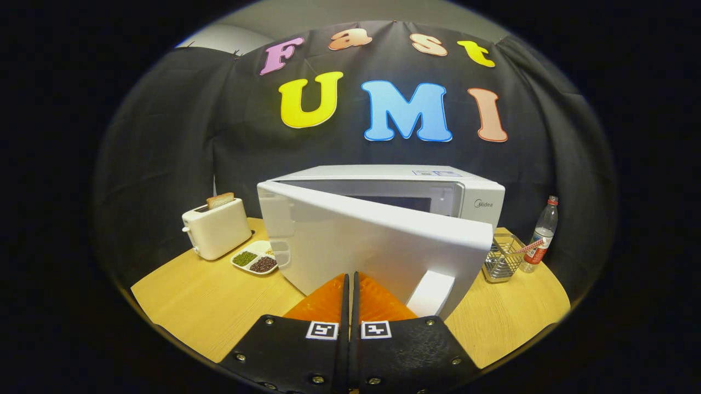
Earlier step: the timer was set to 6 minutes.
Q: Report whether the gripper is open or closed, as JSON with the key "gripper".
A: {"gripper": "closed"}
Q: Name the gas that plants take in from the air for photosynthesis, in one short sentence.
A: Plants take in carbon dioxide for photosynthesis.
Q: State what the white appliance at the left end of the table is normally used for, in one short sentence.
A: It is normally used for toasting slices of bread.
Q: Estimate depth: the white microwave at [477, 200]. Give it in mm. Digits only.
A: 200
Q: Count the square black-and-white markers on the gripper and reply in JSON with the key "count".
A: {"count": 2}
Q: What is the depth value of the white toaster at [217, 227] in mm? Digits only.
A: 406
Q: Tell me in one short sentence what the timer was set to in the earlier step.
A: The timer was set to 6 minutes.
